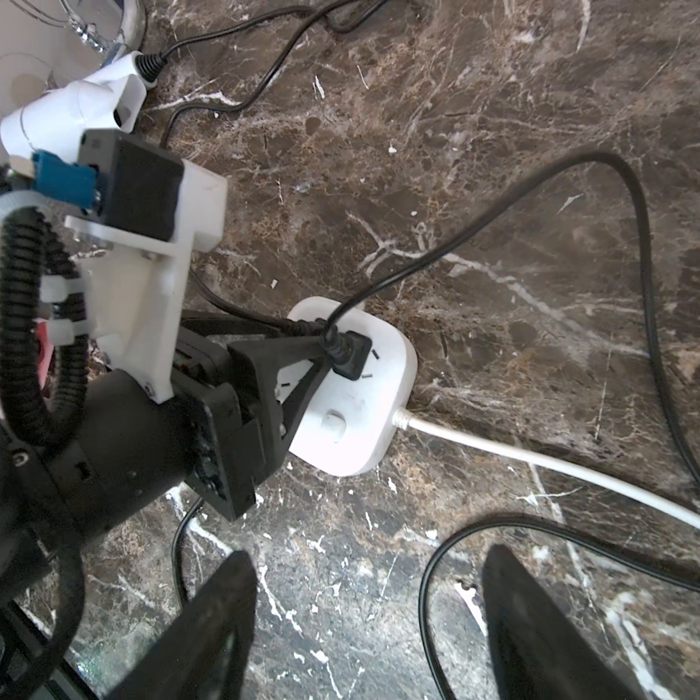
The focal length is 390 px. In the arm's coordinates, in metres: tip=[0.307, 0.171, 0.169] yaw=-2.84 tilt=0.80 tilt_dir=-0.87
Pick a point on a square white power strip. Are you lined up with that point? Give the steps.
Square white power strip: pixel (347, 429)
Going straight down, the gripper lands at: (466, 504)
Gap right in the image ≈ -0.065 m
Gap up in the image ≈ 0.041 m
Image right, in the arm's axes = (cos(yaw), sin(yaw)) = (cos(-2.84), sin(-2.84)) = (-0.955, -0.297)
Image up, in the arm's axes = (-sin(yaw), cos(yaw)) = (0.297, -0.955)
Move = gap right · image right + gap up · image up = -0.065 · (-0.955, -0.297) + 0.041 · (0.297, -0.955) = (0.074, -0.020) m
New position = tip + move = (0.307, 0.171) + (0.074, -0.020) = (0.381, 0.151) m
Length of the move = √(0.074² + (-0.020)²) = 0.077 m
Lined up (within 0.02 m)? 0.077 ≥ 0.02, so no
